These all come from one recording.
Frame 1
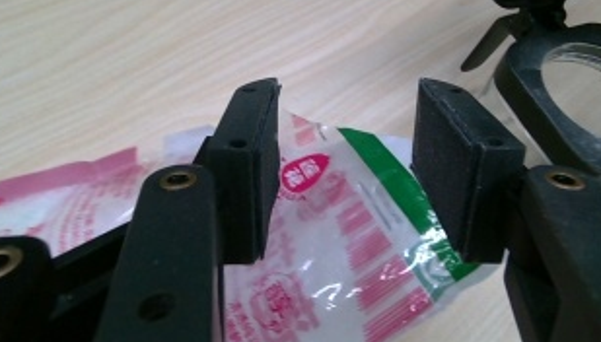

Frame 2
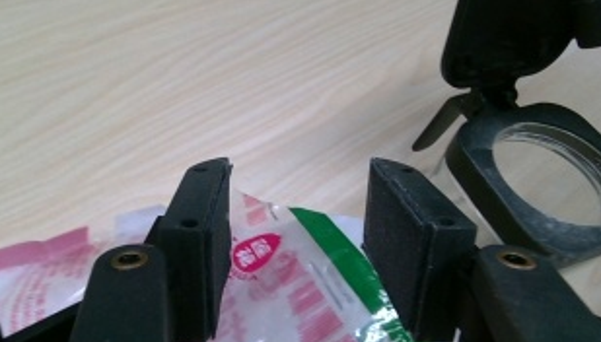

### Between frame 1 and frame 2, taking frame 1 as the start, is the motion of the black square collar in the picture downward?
yes

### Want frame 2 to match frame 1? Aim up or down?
down

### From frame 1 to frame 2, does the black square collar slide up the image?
no

